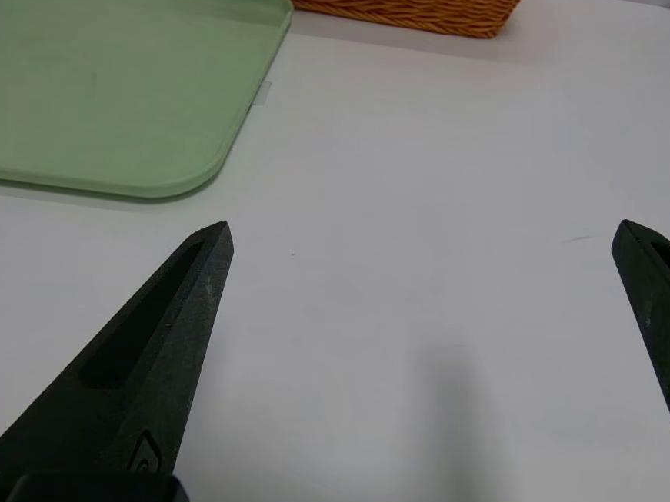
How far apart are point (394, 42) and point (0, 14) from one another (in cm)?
29.4

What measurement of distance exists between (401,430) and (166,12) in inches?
14.91

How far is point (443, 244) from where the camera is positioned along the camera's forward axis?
25.3 cm

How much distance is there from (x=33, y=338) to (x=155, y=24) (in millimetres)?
282

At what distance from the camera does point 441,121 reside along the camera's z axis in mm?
334

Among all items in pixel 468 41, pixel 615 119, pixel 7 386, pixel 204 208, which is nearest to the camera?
pixel 7 386

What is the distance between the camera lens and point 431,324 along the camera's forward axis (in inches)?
8.63

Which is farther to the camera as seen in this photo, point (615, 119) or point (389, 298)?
point (615, 119)

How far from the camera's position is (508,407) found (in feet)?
0.63

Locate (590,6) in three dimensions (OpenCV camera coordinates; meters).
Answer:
(0.270, -0.259, 0.506)

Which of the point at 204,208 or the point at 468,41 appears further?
the point at 468,41

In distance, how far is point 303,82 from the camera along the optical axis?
35.5 cm

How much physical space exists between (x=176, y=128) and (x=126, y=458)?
26.5 cm

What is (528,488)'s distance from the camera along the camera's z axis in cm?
17.1

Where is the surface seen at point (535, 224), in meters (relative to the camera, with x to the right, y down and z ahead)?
(0.111, -0.014, 0.267)

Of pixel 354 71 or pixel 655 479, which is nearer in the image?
pixel 655 479

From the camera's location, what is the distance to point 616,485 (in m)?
0.17

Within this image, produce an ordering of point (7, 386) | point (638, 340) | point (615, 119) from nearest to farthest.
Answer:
point (7, 386)
point (638, 340)
point (615, 119)

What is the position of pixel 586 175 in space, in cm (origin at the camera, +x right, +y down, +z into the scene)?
(15.8, -4.7, 30.1)

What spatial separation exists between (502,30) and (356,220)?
0.971 ft

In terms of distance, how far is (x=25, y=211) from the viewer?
0.25m

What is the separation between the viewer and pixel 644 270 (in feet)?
0.33

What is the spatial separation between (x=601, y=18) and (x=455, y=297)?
0.42 m
